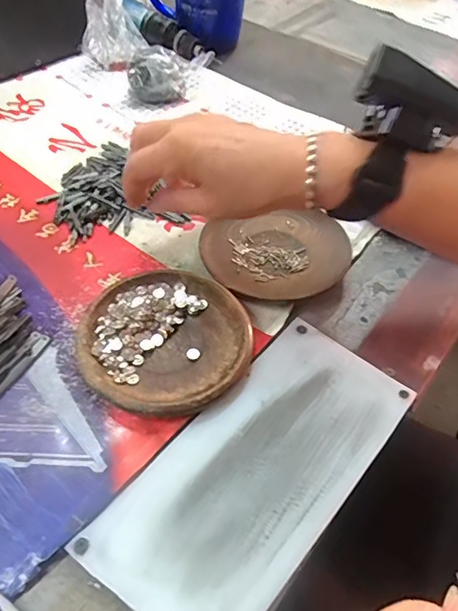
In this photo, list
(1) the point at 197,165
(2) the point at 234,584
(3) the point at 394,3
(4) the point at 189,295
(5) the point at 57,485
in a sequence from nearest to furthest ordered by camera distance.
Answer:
(2) the point at 234,584 → (5) the point at 57,485 → (1) the point at 197,165 → (4) the point at 189,295 → (3) the point at 394,3

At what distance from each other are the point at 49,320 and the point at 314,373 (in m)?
0.188

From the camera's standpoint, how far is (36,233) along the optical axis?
0.400 metres

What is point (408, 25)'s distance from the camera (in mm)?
733

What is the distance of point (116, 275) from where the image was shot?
371mm

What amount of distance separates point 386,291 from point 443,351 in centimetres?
6.4

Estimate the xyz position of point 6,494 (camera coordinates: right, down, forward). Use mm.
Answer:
(-122, 104, 264)

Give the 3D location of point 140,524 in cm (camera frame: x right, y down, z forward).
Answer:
(-4.6, 11.3, 24.9)

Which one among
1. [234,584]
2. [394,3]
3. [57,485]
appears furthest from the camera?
[394,3]

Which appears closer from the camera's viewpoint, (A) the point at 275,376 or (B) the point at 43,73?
(A) the point at 275,376

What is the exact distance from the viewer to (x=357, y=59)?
0.635 metres

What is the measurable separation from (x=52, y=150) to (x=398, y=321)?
0.363 m

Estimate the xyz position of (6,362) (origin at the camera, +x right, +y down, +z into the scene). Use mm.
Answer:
(-143, 36, 307)

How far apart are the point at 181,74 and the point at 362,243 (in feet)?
0.965

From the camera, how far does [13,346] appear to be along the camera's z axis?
1.023 feet

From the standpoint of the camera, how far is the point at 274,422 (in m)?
0.290

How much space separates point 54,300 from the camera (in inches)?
13.87

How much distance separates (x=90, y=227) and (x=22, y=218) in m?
0.061

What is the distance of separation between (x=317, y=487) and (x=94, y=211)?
0.285 meters

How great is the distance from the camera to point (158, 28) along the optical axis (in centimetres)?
60.9

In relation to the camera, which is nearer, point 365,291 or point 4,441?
point 4,441

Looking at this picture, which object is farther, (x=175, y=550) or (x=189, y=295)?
(x=189, y=295)

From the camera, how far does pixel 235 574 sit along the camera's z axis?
0.773 feet
